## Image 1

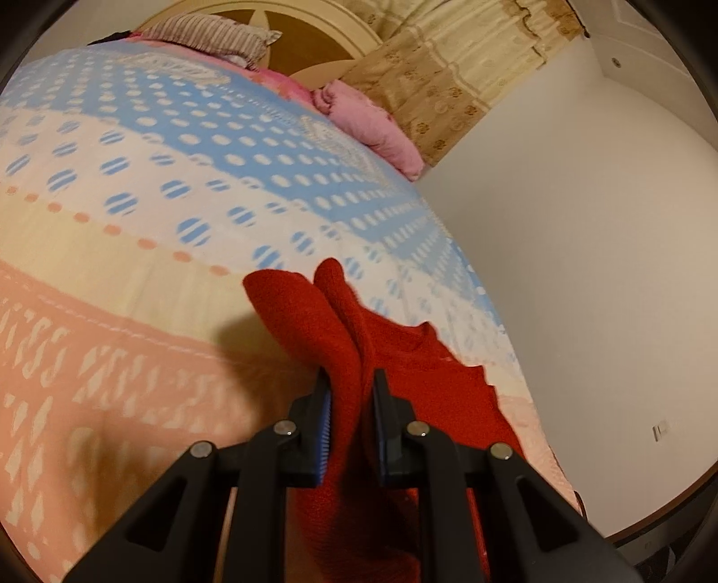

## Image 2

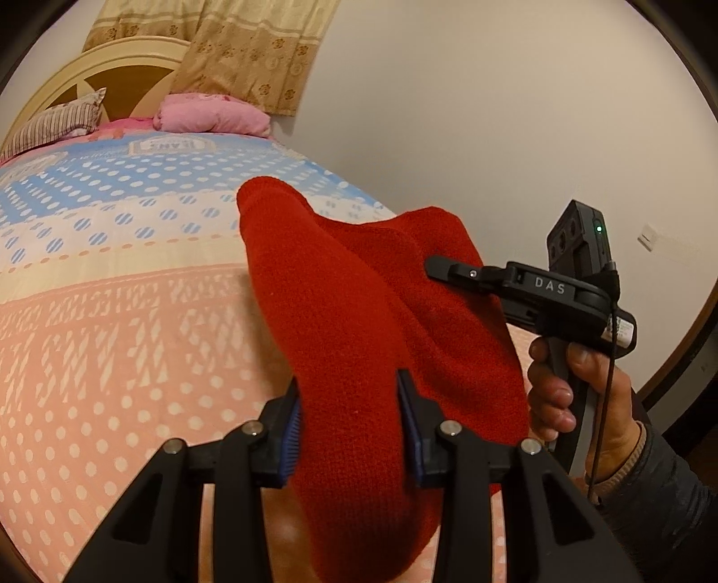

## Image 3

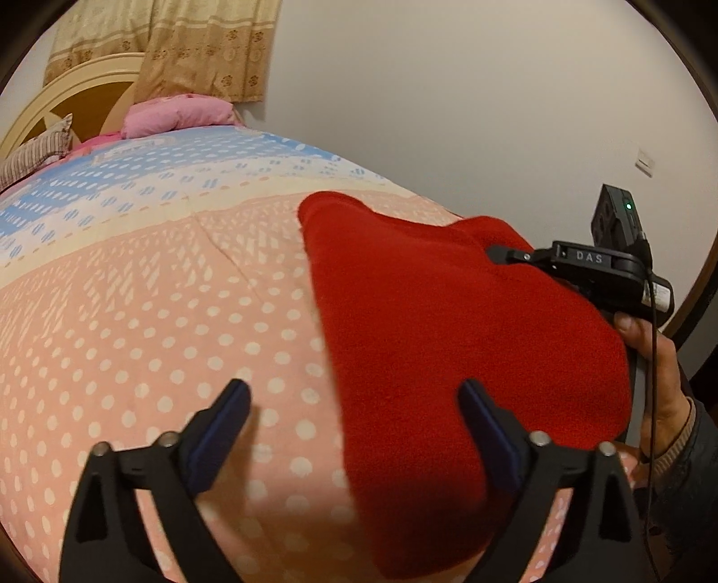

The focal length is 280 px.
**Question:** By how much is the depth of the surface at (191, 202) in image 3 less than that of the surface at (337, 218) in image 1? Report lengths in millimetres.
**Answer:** 89 mm.

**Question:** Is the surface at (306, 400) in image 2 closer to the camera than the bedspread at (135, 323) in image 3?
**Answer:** Yes.

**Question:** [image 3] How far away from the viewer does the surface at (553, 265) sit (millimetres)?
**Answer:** ~151 mm.

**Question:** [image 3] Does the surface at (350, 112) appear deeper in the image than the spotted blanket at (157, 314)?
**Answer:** Yes.

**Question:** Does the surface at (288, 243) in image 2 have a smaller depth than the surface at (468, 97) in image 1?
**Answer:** Yes.

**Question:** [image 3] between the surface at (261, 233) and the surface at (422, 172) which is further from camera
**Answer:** The surface at (422, 172).

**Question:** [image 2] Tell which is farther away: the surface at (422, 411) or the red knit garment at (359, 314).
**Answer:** The red knit garment at (359, 314).

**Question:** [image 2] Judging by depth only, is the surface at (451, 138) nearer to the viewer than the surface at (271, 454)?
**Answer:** No.

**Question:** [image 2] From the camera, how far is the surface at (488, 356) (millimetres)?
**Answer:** ~163 mm.

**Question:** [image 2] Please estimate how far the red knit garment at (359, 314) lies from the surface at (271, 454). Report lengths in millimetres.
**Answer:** ~70 mm.

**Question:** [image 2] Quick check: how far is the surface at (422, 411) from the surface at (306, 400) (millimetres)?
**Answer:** ~42 mm.

